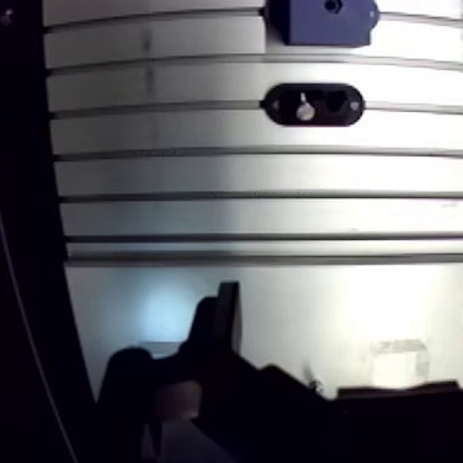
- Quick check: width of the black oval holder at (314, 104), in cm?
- 4.5 centimeters
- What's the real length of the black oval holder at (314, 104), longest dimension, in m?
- 0.109 meters
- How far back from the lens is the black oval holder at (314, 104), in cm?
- 47.3 centimeters
